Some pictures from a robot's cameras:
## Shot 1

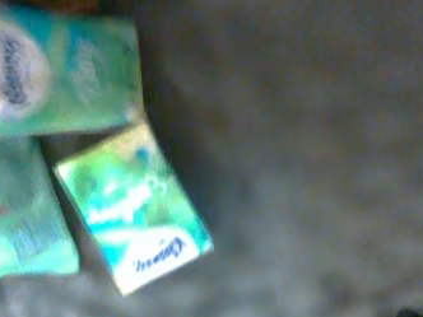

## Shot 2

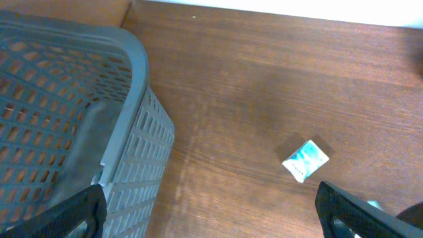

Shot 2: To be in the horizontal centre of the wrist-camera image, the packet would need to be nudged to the left.
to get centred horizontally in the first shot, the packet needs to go right.
